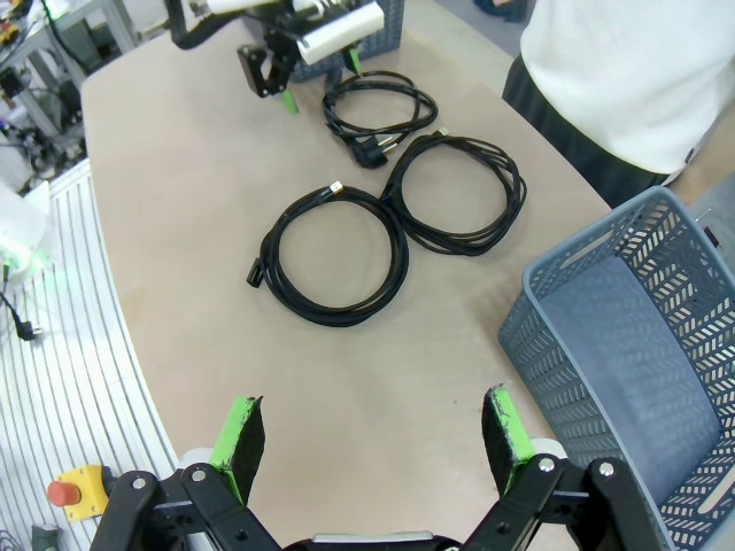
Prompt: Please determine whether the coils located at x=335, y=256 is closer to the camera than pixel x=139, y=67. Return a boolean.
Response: true

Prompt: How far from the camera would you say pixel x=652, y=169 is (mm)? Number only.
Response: 492

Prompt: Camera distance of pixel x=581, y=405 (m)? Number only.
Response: 0.297

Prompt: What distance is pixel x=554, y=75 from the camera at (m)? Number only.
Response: 0.500

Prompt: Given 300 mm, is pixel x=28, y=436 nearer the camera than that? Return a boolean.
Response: false

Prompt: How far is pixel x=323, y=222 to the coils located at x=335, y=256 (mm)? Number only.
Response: 49

